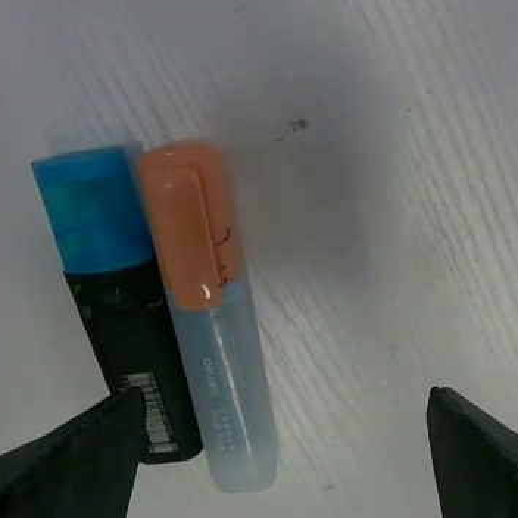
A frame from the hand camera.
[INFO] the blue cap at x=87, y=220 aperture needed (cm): 2.6
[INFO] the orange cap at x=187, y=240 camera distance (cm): 15.9
